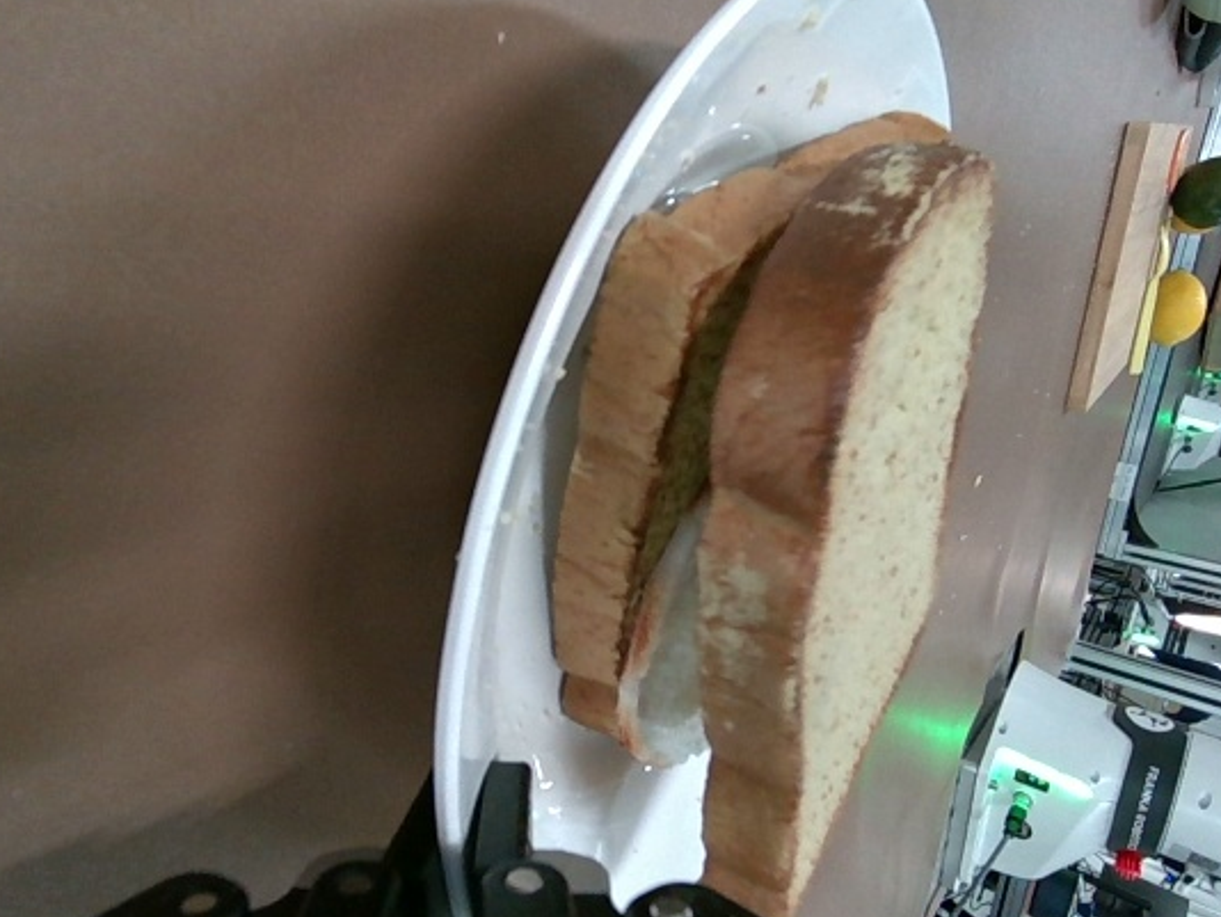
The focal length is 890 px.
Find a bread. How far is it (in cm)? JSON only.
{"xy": [673, 296], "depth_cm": 13.5}
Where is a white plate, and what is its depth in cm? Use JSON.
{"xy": [826, 44], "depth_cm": 17.8}
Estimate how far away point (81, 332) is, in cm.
11.2
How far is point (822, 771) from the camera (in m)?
0.171
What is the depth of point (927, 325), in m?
0.160
